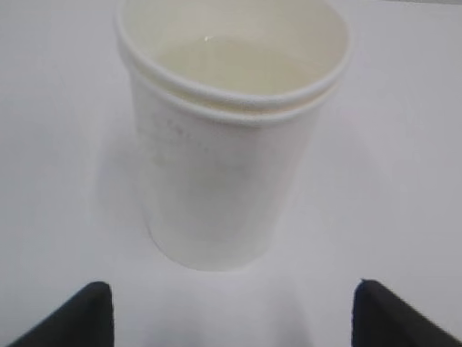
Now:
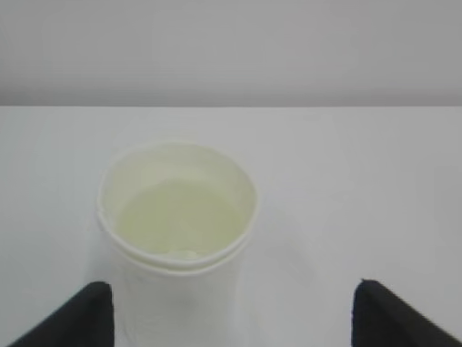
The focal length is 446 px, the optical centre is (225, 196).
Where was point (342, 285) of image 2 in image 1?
[414, 190]
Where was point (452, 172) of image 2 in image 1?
out of view
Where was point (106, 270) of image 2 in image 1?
[121, 159]
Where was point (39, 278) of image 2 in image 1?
[37, 164]
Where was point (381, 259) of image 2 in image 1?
[460, 163]
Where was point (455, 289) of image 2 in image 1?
out of view
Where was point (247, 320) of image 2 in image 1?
[298, 224]
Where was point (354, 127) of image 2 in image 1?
[416, 21]
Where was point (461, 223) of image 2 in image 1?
out of view
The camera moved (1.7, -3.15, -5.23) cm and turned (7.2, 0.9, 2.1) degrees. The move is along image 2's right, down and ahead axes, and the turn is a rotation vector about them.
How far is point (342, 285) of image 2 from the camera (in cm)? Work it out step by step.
Match in image 1: (414, 190)
Lens distortion: small
Without the rotation = (414, 190) rotated by (-7.2, -0.9, -2.1) degrees = (407, 239)
Shift in x = 407 - 342 = 65 px
Pixels from centre = 407 - 225 = 182 px
Depth = (focal length * move right - pixels from centre * move ahead) / shift = (446 * 1.7 - 182 * (-5.23)) / 65 = (758.2 - (-951.86)) / 65 = 1710.06 / 65 = 26.3 cm
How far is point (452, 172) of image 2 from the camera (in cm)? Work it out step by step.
Match in image 1: out of view, so can't triangulate
Depth: about 36.8 cm
